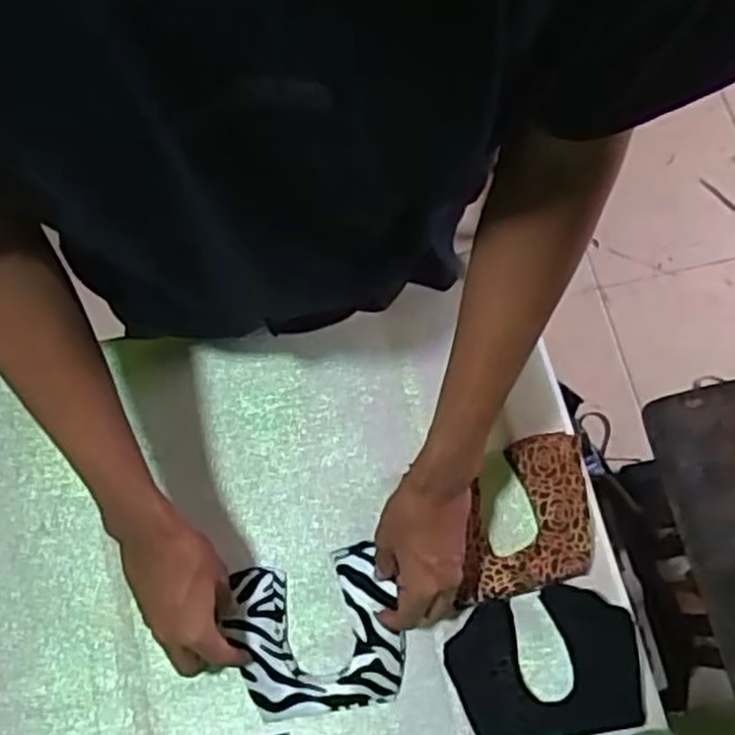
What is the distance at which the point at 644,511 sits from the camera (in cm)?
139.7

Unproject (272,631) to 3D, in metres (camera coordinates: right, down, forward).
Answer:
(-0.082, 0.230, 0.679)

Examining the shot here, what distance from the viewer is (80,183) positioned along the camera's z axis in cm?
32.6

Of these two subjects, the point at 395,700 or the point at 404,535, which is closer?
the point at 404,535

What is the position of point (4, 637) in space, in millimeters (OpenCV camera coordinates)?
(-320, 239, 687)

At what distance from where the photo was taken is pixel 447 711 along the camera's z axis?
0.673 metres

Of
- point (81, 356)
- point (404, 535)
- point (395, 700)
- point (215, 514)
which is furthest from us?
point (215, 514)

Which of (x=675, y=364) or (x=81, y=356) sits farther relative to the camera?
(x=675, y=364)

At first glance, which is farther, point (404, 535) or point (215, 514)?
point (215, 514)

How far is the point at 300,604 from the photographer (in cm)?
69.4

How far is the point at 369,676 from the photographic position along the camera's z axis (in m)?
0.673

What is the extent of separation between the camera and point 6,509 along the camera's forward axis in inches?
28.35

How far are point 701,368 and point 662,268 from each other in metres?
0.220

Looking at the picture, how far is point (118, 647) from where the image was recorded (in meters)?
0.684

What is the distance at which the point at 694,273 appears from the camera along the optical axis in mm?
1614

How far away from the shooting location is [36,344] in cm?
50.6

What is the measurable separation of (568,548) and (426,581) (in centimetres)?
15.1

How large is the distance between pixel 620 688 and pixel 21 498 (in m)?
0.555

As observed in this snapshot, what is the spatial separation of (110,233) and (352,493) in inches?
15.97

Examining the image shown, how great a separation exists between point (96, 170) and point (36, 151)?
0.023 meters

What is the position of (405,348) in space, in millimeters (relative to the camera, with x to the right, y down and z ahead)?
(37, -18, 752)

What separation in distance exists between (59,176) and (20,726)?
0.539 meters

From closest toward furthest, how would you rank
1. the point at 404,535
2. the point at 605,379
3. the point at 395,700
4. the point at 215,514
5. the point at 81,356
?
the point at 81,356
the point at 404,535
the point at 395,700
the point at 215,514
the point at 605,379
